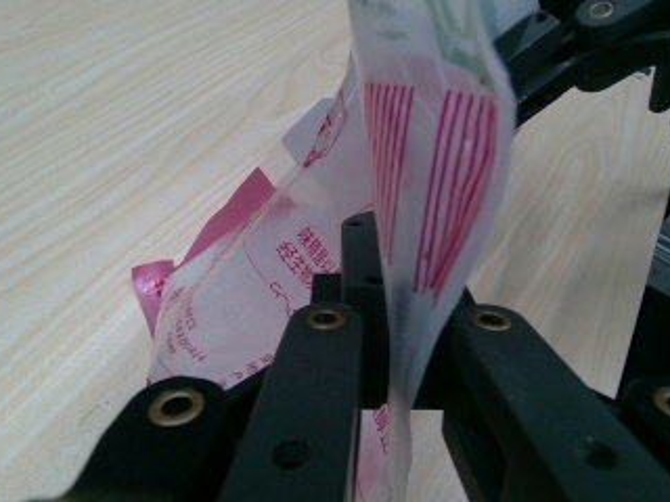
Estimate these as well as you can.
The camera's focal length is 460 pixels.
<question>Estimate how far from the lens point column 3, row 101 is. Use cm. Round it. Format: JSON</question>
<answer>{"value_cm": 28}</answer>
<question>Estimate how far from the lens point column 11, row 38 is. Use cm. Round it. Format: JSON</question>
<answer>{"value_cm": 32}</answer>
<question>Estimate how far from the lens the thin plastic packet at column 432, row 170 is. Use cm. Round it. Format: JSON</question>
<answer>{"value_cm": 8}</answer>
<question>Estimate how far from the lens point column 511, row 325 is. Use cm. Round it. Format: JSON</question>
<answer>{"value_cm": 7}</answer>
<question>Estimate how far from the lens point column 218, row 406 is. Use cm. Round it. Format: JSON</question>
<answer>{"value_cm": 6}</answer>
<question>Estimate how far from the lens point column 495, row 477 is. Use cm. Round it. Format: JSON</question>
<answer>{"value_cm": 6}</answer>
